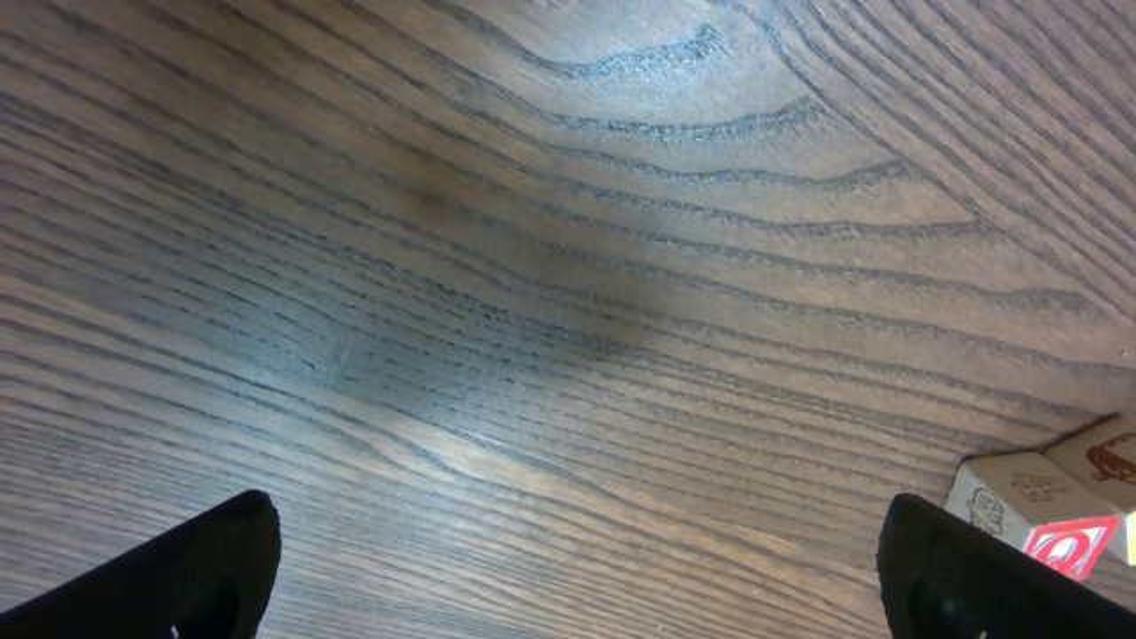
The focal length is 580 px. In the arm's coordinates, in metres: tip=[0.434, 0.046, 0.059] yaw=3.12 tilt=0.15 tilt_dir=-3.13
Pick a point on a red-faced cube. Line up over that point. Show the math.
Red-faced cube: at (1016, 496)
Spot straight below the gripper: (530, 339)
Error right in the picture: about 0.153 m
Error up in the picture: about -0.057 m
Picture right, in the arm's axes = (cos(yaw), sin(yaw)) = (cos(3.12), sin(3.12)) = (-1.000, 0.022)
Picture up, in the arm's axes = (-sin(yaw), cos(yaw)) = (-0.022, -1.000)
Move = error right * picture right + error up * picture up = 0.153 * (-1.000, 0.022) + (-0.057) * (-0.022, -1.000) = (-0.152, 0.060) m
Goal = tip + move = (0.434, 0.046) + (-0.152, 0.060) = (0.282, 0.106) m
Distance to move = sqrt((-0.152)^2 + 0.060^2) = 0.163 m
Lined up to begin with (within 0.02 m)? 0.163 >= 0.02, so no
